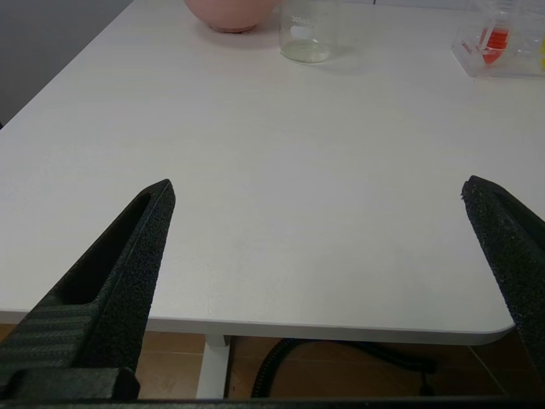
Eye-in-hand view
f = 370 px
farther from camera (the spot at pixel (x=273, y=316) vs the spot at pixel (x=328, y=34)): The spot at pixel (x=328, y=34)
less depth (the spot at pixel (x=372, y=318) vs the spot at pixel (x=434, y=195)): The spot at pixel (x=372, y=318)
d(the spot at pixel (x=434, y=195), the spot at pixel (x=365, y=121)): 4.4 in
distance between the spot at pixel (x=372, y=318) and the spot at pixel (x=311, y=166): 5.7 in
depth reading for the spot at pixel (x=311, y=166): 12.7 in
